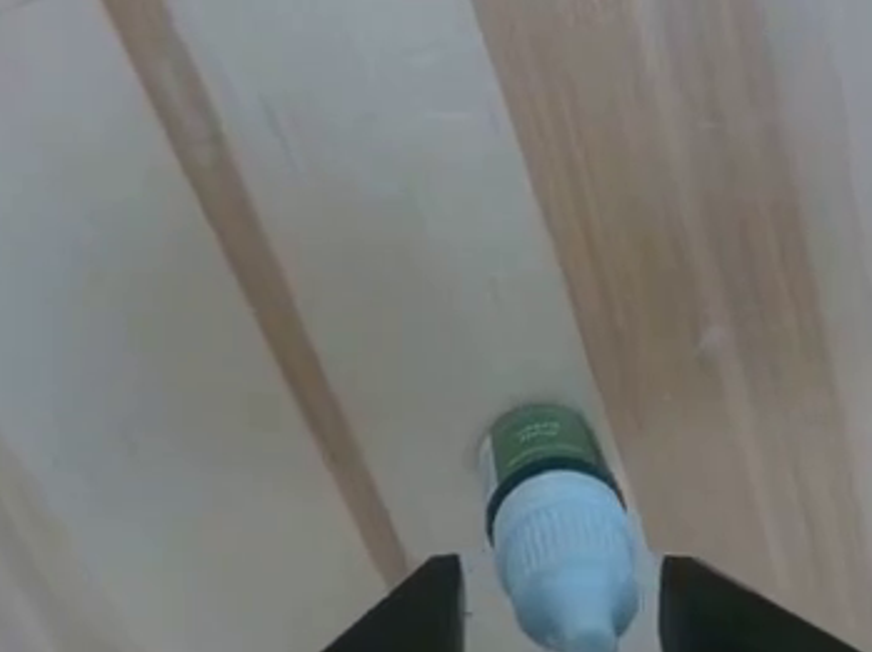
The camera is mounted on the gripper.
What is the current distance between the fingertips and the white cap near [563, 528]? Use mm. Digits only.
9
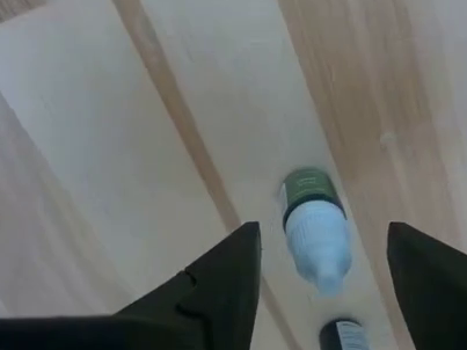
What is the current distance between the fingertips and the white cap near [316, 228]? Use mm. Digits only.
7
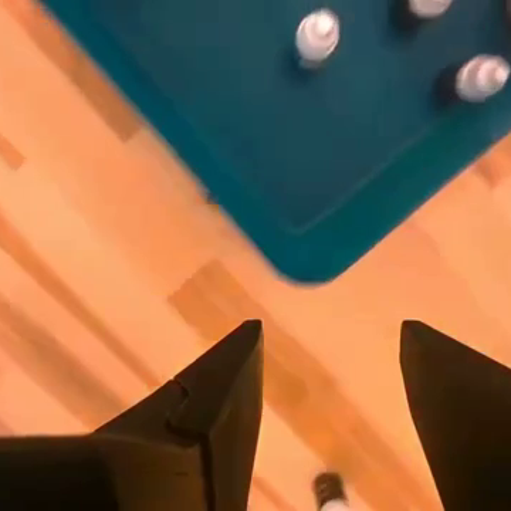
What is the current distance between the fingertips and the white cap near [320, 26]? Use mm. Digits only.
143
